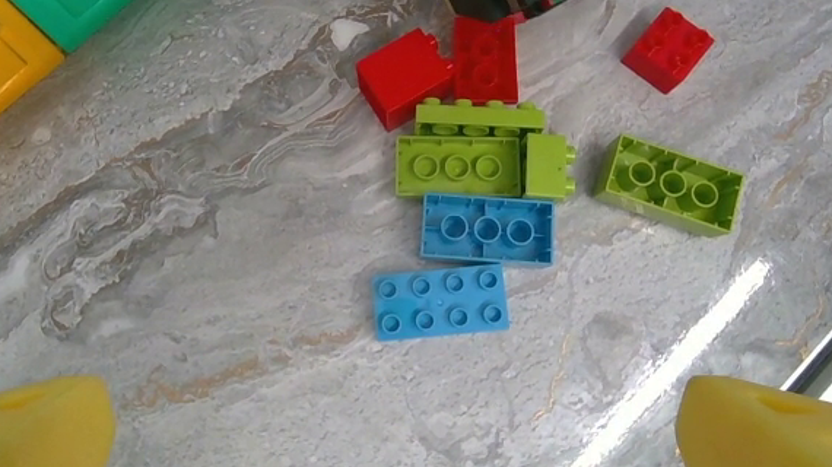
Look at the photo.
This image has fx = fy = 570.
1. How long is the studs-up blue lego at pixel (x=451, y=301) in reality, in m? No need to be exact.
0.06
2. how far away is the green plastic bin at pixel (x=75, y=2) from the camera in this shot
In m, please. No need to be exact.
0.29
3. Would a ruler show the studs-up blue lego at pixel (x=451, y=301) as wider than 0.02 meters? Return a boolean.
true
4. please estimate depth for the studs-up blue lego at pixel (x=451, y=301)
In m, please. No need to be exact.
0.28
